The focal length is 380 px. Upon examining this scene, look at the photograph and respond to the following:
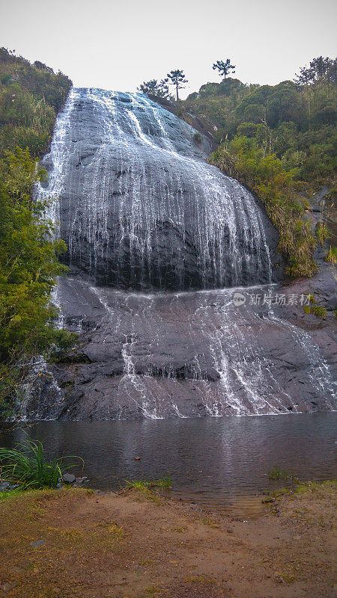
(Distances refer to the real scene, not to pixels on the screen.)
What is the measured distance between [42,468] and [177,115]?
1452 inches

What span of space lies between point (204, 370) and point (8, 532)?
11.2 meters

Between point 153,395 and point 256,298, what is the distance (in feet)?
27.5

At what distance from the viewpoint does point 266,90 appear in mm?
37781

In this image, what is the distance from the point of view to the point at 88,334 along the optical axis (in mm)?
15594

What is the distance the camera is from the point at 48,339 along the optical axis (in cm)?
1073

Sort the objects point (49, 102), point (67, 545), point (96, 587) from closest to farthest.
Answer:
point (96, 587) → point (67, 545) → point (49, 102)

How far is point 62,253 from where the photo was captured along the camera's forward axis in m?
19.2

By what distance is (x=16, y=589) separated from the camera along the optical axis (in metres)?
2.74

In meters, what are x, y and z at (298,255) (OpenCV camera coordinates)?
(7.12, -2.40, 20.61)

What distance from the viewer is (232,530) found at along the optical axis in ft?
13.6

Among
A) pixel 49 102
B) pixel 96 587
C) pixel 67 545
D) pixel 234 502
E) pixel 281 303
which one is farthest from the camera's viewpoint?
pixel 49 102

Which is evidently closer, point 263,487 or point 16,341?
point 263,487

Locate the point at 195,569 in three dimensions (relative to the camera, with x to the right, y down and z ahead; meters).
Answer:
(0.22, 2.27, 3.15)

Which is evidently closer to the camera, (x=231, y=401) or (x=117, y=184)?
(x=231, y=401)

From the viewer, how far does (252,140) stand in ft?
92.7

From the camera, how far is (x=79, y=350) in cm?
1459

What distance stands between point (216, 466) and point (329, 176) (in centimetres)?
2487

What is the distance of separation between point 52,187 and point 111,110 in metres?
14.4

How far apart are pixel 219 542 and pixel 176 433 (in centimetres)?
625

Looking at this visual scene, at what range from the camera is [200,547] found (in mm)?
3607

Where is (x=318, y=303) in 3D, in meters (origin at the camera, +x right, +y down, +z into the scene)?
(7.31, 0.24, 18.31)

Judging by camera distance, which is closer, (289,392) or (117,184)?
(289,392)
